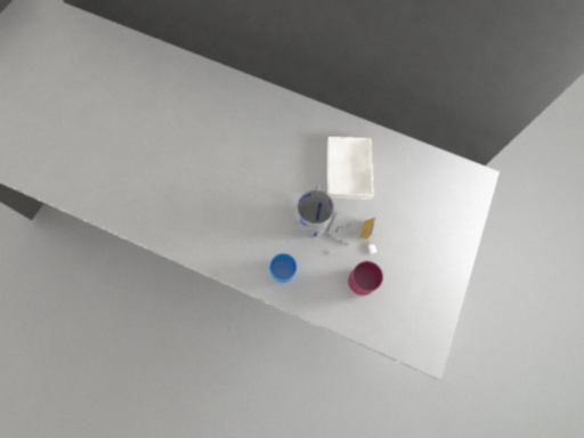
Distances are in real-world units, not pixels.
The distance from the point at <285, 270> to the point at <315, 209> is 21 centimetres.
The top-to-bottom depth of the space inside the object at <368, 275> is 7 centimetres.
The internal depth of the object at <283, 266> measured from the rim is 6 centimetres.
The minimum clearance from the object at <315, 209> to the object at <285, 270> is 8 centimetres.
